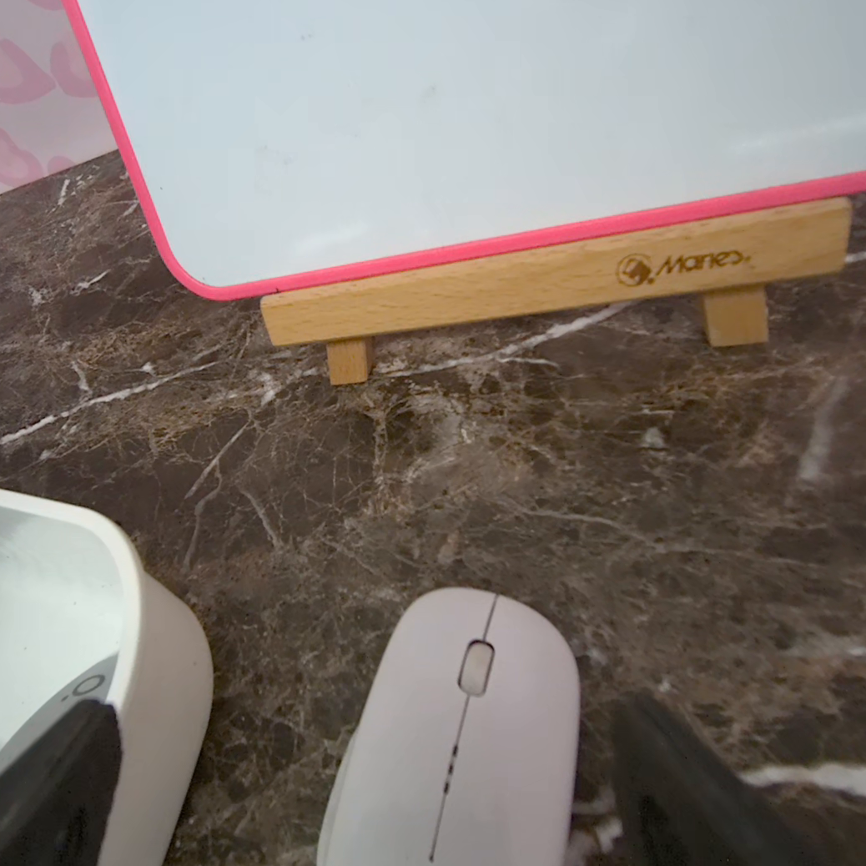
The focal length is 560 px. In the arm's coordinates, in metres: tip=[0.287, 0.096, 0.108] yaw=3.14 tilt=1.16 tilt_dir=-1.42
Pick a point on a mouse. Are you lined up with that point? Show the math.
Mouse: pixel (447, 818)
Going straight down, the gripper lands at: (445, 787)
Gap right in the picture ≈ 0.000 m
Gap up in the picture ≈ -0.006 m
Picture right, in the arm's axes = (cos(yaw), sin(yaw)) = (cos(3.14), sin(3.14)) = (-1.000, 0.002)
Picture up, in the arm's axes = (-sin(yaw), cos(yaw)) = (-0.002, -1.000)
Move = gap right × picture right + gap up × picture up = 0.000 × (-1.000, 0.002) + (-0.006) × (-0.002, -1.000) = (0.000, 0.006) m
Goal = tip + move = (0.287, 0.096) + (0.000, 0.006) = (0.287, 0.102) m
Distance to move = √(0.000² + 0.006²) = 0.006 m
Lined up (within 0.02 m)? 0.006 < 0.02, so yes
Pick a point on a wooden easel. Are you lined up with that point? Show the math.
Wooden easel: pixel (714, 258)
Going straight down, the gripper lands at: (445, 787)
Gap right in the picture ≈ 0.103 m
Gap up in the picture ≈ 0.124 m
Picture right, in the arm's axes = (cos(yaw), sin(yaw)) = (cos(3.14), sin(3.14)) = (-1.000, 0.002)
Picture up, in the arm's axes = (-sin(yaw), cos(yaw)) = (-0.002, -1.000)
Move = gap right × picture right + gap up × picture up = 0.103 × (-1.000, 0.002) + 0.124 × (-0.002, -1.000) = (-0.103, -0.124) m
Goal = tip + move = (0.287, 0.096) + (-0.103, -0.124) = (0.184, -0.028) m
Distance to move = √((-0.103)² + (-0.124)²) = 0.161 m
Lined up (within 0.02 m)? 0.161 ≥ 0.02, so no
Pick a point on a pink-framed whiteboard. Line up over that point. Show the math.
Pink-framed whiteboard: pixel (391, 88)
Going straight down, the gripper lands at: (445, 787)
Gap right in the picture ≈ 0.017 m, after correcting for the viewing angle (in raw pixels, the point is left of the landing spot)
Gap up in the picture ≈ 0.181 m
Picture right, in the arm's axes = (cos(yaw), sin(yaw)) = (cos(3.14), sin(3.14)) = (-1.000, 0.002)
Picture up, in the arm's axes = (-sin(yaw), cos(yaw)) = (-0.002, -1.000)
Move = gap right × picture right + gap up × picture up = 0.017 × (-1.000, 0.002) + 0.181 × (-0.002, -1.000) = (-0.017, -0.181) m
Goal = tip + move = (0.287, 0.096) + (-0.017, -0.181) = (0.270, -0.085) m
Distance to move = √((-0.017)² + (-0.181)²) = 0.182 m
Lined up to begin with (within 0.02 m)? 0.182 ≥ 0.02, so no
